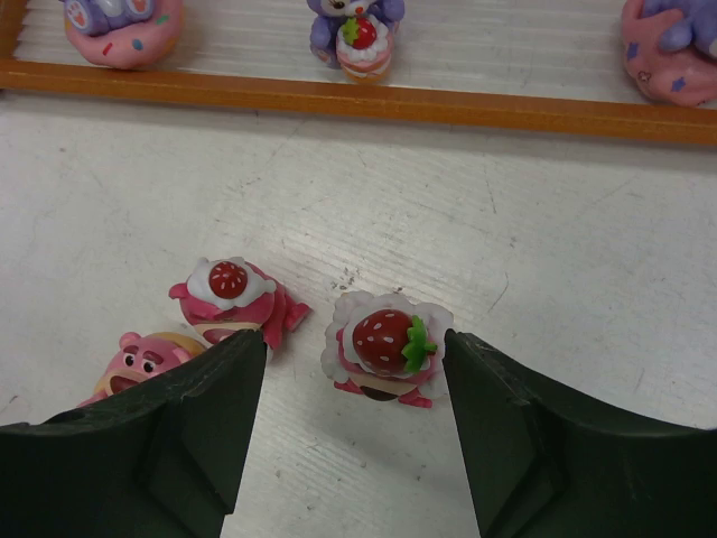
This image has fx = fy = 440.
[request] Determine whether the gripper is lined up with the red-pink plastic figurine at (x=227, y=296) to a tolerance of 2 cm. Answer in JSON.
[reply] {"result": false}
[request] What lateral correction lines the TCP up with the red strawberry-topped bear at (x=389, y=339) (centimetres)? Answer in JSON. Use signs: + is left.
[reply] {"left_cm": -1.3}
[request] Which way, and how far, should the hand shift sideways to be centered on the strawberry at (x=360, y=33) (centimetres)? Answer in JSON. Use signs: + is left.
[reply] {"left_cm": -0.5}
